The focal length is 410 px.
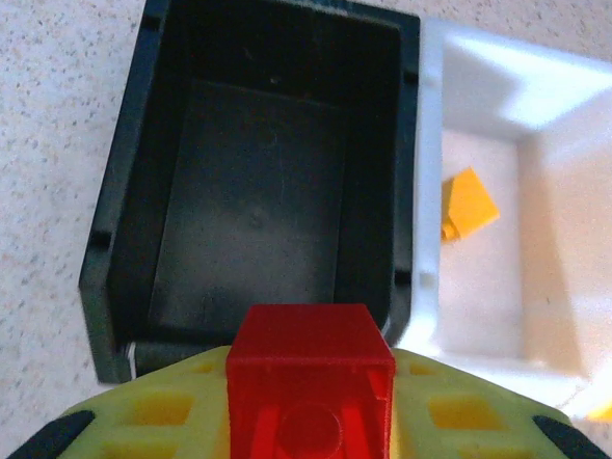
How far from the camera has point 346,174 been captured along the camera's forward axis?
0.239 metres

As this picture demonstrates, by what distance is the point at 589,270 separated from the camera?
209 mm

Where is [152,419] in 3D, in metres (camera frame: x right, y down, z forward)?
(-0.027, 0.033, 0.071)

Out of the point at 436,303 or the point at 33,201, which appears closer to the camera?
the point at 436,303

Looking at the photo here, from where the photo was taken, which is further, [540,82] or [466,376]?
[540,82]

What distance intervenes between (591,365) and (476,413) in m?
0.178

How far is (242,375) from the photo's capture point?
2.81 inches

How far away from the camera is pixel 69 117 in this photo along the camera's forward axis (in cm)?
22.4

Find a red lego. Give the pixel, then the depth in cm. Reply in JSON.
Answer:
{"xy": [311, 373], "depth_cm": 7.2}

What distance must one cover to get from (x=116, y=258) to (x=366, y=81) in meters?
0.154

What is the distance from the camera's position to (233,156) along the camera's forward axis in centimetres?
23.4

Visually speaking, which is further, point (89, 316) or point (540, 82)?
point (540, 82)

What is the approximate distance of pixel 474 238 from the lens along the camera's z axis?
0.834 ft

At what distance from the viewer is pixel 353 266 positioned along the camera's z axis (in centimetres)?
20.2

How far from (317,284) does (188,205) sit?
0.084m

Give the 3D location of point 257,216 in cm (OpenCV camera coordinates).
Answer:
(-2.8, -0.7, 23.0)

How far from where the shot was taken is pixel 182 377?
7.5 cm

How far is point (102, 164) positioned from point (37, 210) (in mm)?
40
